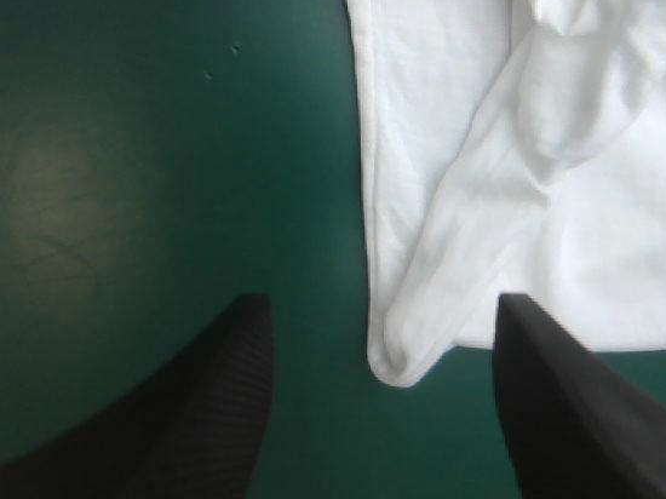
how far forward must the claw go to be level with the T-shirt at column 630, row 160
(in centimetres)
11.9 cm
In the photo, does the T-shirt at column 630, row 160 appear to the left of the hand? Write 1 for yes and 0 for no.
0
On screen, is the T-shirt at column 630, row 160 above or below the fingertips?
above
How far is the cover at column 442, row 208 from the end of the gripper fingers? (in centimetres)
10.7 cm
